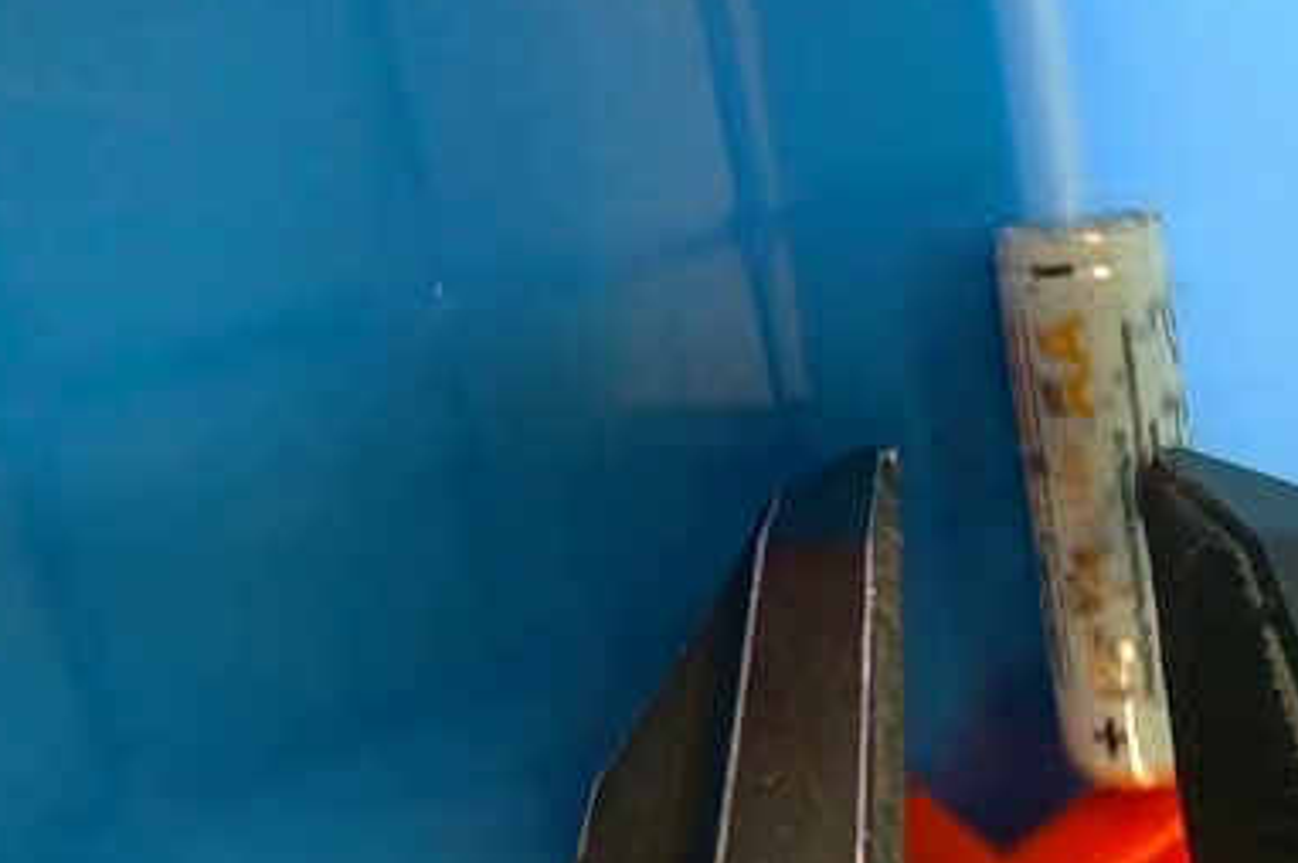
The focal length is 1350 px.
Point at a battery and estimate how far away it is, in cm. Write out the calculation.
Pixel: (1089, 304)
Endpoints: (1078, 222), (1148, 781)
Size in pixels = sqrt((1148 - 1078)^2 + (781 - 222)^2) = 563 px
Real size: about 4.7 cm
Depth = focal length * real size / size in pixels = 1350 * 4.7 / 563 = 11.3 cm
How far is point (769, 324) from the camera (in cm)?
10.8
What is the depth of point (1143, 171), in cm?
11.7
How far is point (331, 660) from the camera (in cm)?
9.2
